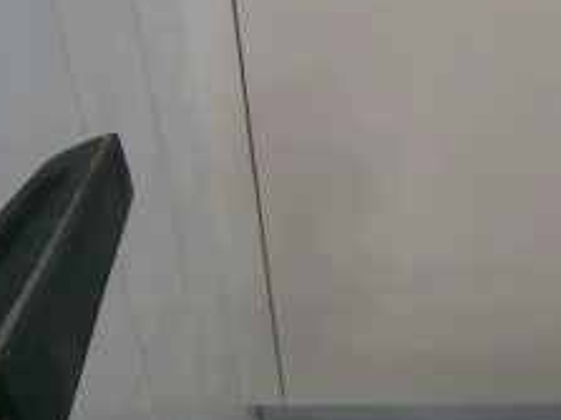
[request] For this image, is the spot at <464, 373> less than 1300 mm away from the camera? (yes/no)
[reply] Yes
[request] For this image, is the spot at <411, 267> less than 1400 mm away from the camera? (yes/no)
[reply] Yes
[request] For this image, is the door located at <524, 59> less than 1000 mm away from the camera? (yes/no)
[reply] Yes
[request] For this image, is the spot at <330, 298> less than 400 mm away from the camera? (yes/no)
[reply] No
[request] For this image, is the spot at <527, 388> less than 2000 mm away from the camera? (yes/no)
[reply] Yes
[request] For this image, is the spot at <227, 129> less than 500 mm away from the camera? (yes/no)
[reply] No
